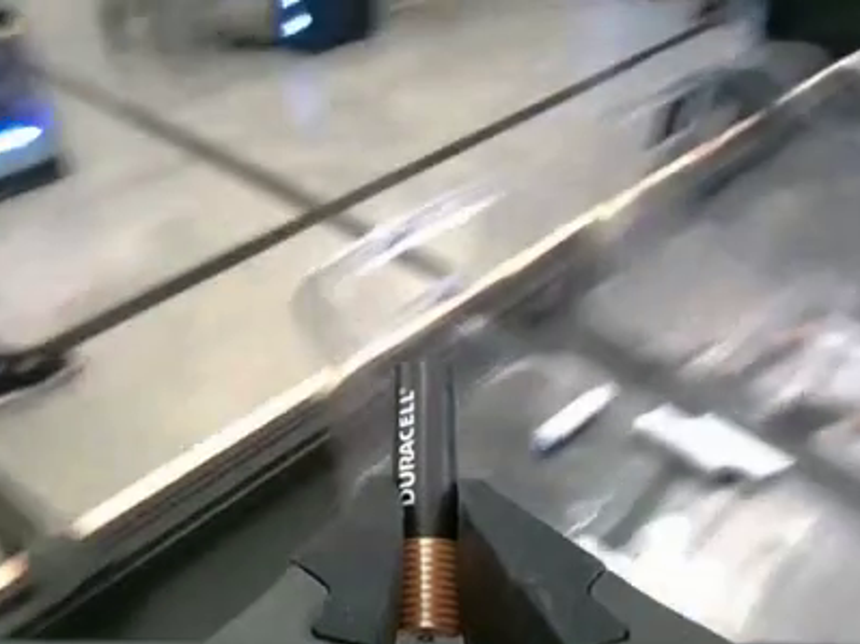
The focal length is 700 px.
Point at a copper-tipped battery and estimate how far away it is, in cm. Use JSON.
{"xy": [425, 418], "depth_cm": 10.1}
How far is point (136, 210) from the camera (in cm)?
216.1
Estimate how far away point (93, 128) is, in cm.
267.1
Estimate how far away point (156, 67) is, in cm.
314.7
